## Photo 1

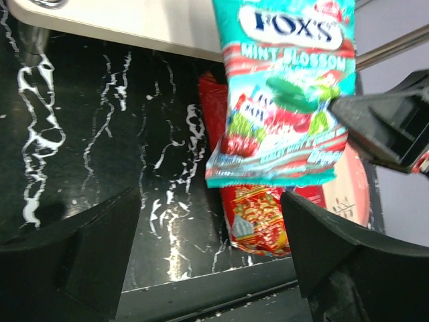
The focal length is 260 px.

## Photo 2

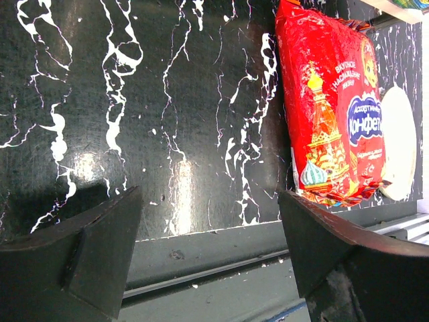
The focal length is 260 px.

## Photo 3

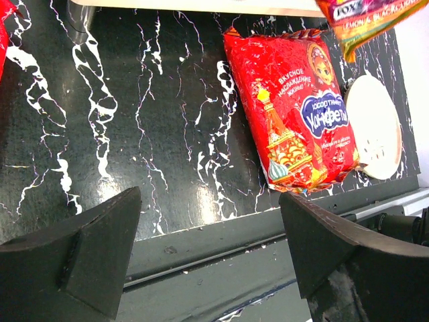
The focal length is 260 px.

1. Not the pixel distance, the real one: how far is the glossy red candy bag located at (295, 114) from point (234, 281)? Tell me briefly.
Just about 0.22 metres.
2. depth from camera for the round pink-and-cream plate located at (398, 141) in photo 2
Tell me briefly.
The camera is 0.49 metres from the round pink-and-cream plate located at (398, 141) in photo 2.
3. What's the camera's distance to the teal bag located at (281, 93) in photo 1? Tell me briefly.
0.20 metres or so.
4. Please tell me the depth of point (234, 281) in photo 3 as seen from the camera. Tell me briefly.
Roughly 0.31 metres.
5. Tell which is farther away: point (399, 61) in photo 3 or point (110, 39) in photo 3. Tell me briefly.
Point (399, 61) in photo 3 is further away.
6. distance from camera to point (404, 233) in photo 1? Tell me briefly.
Roughly 0.65 metres.
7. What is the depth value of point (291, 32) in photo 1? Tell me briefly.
Roughly 0.21 metres from the viewpoint.
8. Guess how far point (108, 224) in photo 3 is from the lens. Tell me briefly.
0.10 metres or so.
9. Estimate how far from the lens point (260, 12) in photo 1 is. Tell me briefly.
Roughly 0.21 metres.
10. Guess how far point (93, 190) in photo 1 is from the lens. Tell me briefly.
I'd estimate 0.23 metres.
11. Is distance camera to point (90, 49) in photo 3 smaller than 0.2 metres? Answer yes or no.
No.
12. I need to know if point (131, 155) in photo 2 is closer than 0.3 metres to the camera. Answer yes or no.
Yes.
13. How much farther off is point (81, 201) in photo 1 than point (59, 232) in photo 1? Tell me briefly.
About 0.14 metres.
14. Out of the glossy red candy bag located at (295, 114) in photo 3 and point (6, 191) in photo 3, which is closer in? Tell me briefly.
Should be point (6, 191) in photo 3.
